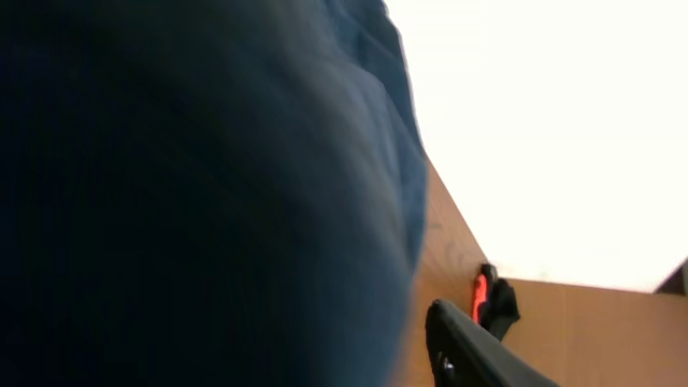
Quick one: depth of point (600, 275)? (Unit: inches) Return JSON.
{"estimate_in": 29.6}

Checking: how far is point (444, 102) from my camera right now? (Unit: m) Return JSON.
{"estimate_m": 0.363}

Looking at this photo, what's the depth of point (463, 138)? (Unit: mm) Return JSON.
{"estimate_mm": 409}

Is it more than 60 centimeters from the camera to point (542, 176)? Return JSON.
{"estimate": false}

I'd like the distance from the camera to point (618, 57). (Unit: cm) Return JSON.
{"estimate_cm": 27.4}

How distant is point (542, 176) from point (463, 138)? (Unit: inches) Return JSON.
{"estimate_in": 5.1}

